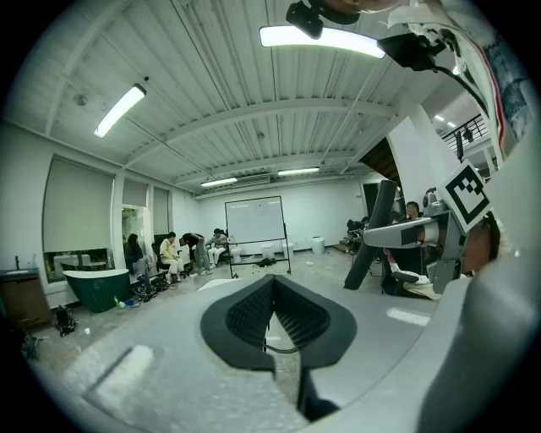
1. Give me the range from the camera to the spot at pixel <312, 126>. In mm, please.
The depth is 2045 mm.
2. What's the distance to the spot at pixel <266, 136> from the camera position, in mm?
About 2284 mm from the camera.
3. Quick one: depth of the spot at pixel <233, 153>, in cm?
Looks like 271.8 cm.
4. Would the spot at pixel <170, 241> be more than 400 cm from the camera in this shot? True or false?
false
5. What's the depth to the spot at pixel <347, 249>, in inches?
Maybe 129.7 in.
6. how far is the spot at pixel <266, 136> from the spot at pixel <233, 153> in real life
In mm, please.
About 897 mm apart.
